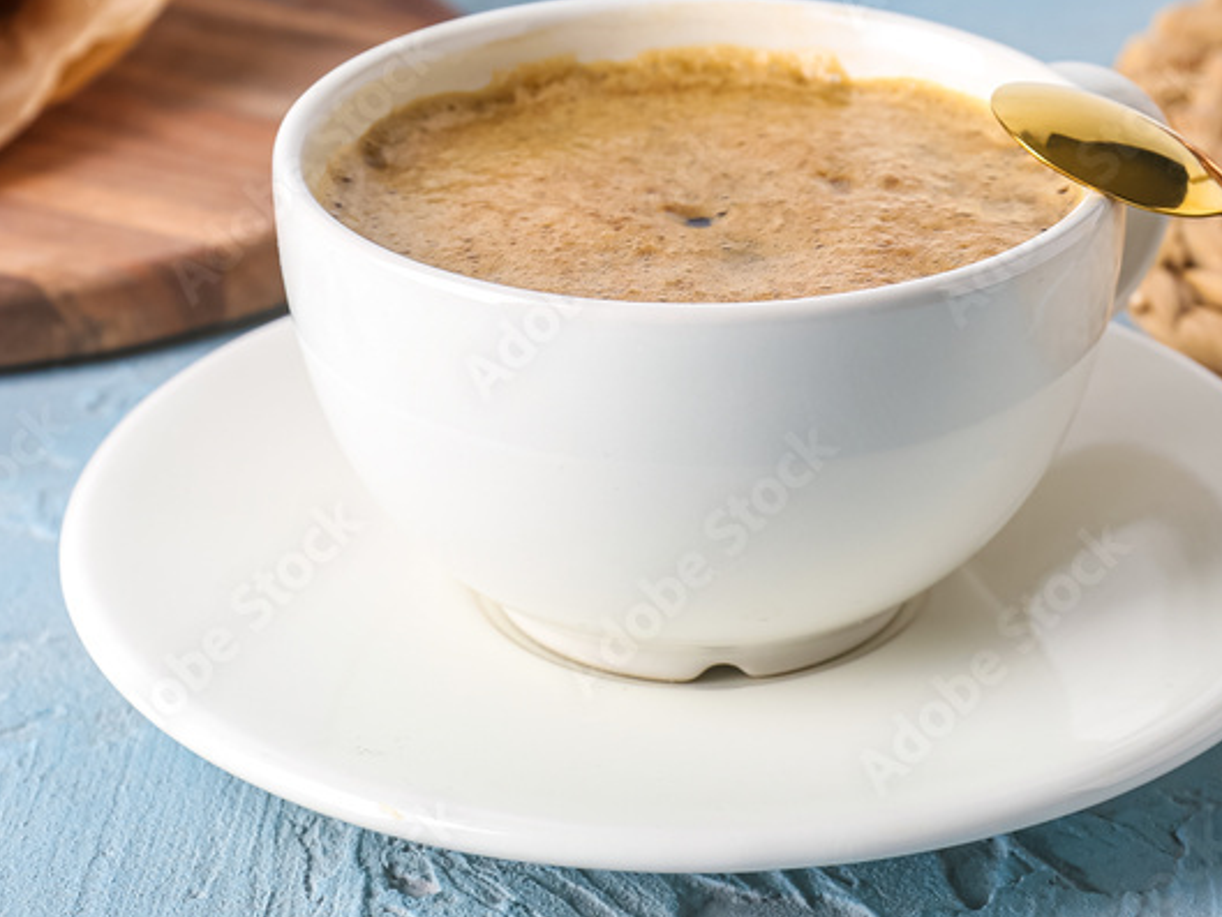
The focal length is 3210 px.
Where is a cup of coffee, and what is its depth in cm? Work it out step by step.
Location: (691, 312)
Edges: (282, 264), (1093, 347)
Apparent size = sqrt((1093 - 282)^2 + (347 - 264)^2) = 815 px
Actual size: about 9.9 cm
Distance = focal length * actual size / apparent size = 3210 * 9.9 / 815 = 39.0 cm
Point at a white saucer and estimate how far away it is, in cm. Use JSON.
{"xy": [698, 765], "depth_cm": 37.7}
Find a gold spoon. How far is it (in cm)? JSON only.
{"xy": [1204, 188], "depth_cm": 41.5}
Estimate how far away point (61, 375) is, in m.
0.508
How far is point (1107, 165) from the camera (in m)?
0.412
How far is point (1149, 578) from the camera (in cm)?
41.4
